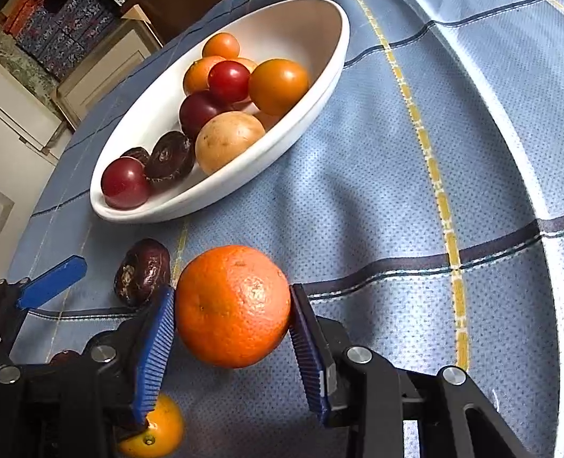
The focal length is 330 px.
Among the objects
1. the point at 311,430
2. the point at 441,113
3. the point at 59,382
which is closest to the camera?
the point at 59,382

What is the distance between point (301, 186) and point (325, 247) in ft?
0.133

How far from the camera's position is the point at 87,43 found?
1.109 meters

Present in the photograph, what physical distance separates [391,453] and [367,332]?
0.073 meters

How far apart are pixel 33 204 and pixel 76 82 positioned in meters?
0.583

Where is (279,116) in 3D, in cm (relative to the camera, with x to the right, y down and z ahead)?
(-0.1, -7.1, 19.9)

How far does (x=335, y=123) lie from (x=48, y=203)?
48.6cm

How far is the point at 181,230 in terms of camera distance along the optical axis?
215mm

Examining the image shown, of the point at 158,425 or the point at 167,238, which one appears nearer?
the point at 158,425

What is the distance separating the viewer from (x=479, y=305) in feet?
0.340

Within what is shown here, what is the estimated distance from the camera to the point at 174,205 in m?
0.165

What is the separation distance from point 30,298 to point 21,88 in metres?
1.551

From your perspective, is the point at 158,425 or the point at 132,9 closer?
the point at 158,425

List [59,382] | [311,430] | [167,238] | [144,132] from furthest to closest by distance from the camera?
[144,132] > [167,238] > [311,430] > [59,382]

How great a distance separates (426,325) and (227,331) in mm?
72

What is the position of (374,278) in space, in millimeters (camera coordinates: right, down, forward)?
(38, 20, 130)

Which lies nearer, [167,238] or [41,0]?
[167,238]

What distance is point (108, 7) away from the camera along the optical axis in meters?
0.985

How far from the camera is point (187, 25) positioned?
3.335 feet

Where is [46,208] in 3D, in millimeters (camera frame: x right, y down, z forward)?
(-386, -29, 438)

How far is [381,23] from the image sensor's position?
221 millimetres

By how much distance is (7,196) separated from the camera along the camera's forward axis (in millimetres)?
1011

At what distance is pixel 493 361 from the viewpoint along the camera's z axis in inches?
3.56
